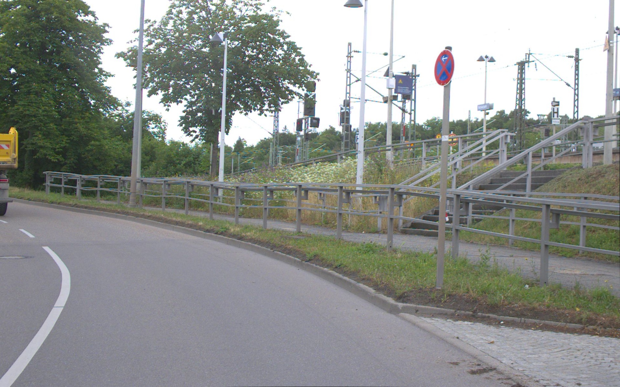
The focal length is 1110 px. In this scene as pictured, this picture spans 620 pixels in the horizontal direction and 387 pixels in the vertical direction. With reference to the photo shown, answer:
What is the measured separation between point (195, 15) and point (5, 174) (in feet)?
42.7

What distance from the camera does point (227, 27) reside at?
136 feet

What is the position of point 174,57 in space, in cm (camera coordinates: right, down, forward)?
(-515, -506, 4270)

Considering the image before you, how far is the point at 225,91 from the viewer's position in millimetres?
41454

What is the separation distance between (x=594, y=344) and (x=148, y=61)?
34.3 meters

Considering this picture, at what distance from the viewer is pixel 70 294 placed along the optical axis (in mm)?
13975

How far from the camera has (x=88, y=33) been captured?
179ft

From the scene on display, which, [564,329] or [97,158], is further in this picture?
[97,158]

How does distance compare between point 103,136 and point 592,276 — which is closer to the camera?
point 592,276

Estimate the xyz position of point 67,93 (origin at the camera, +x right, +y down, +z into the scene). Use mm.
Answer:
(-11738, -4652, 53867)

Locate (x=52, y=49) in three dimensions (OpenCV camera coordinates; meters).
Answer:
(-12.74, -6.93, 55.20)

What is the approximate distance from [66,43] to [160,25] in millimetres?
13773

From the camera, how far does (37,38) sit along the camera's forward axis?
2076 inches

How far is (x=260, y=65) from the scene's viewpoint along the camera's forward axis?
41767 mm

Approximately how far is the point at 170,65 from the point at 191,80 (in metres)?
1.04

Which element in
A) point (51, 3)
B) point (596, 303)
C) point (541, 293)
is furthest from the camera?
point (51, 3)

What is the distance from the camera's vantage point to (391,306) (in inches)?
492

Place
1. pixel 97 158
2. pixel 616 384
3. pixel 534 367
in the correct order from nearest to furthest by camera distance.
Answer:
pixel 616 384 → pixel 534 367 → pixel 97 158

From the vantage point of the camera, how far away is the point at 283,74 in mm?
41407

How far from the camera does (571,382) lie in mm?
8303

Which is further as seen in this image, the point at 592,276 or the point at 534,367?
the point at 592,276

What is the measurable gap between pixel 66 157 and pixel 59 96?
10.4 ft

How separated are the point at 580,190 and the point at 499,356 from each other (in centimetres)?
1338
